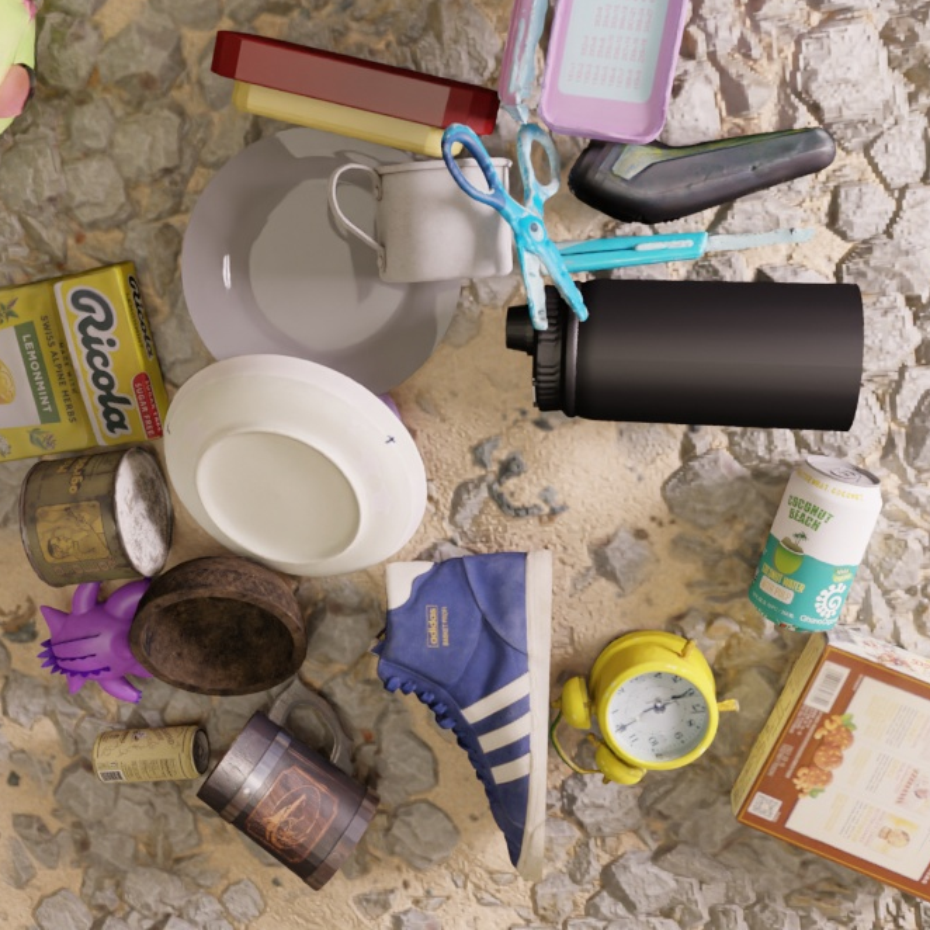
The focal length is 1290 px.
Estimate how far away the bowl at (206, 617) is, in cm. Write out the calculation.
Opposite edges: (129, 628), (306, 628)
True span ≈ 12.2 cm
Apparent span = 306 − 129 = 177 px
Distance = focal length × true span ÷ apparent span = 1290 × 12.2 ÷ 177 = 88.9 cm
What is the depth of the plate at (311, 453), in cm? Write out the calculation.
Opposite edges: (165, 467), (425, 467)
True span ≈ 16.9 cm
Apparent span = 425 − 165 = 260 px
Distance = focal length × true span ÷ apparent span = 1290 × 16.9 ÷ 260 = 83.8 cm
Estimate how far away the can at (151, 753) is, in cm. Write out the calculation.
Opposite edges: (91, 759), (209, 750)
True span ≈ 8.8 cm
Apparent span = √((209 − 91)² + (759 − 750)²) = 118 px
Distance = focal length × true span ÷ apparent span = 1290 × 8.8 ÷ 118 = 96.2 cm
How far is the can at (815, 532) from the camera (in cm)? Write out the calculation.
Opposite edges: (846, 462), (786, 626)
True span ≈ 10.7 cm
Apparent span = √((846 − 786)² + (626 − 462)²) = 175 px
Distance = focal length × true span ÷ apparent span = 1290 × 10.7 ÷ 175 = 78.9 cm
